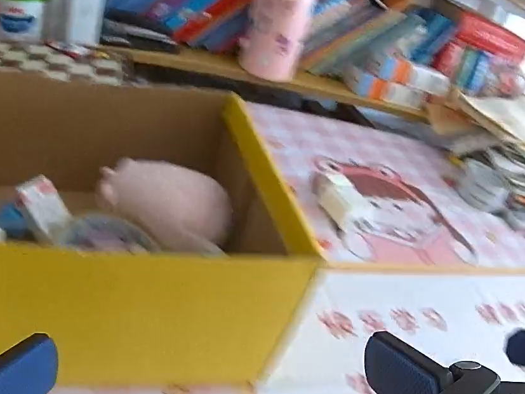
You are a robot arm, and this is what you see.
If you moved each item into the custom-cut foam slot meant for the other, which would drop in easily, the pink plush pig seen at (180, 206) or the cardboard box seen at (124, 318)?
the pink plush pig
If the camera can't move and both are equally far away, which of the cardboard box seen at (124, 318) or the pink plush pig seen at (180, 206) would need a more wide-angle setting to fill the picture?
the cardboard box
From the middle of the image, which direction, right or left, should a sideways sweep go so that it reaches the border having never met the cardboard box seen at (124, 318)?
right
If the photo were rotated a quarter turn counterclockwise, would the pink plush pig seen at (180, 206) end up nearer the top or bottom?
bottom
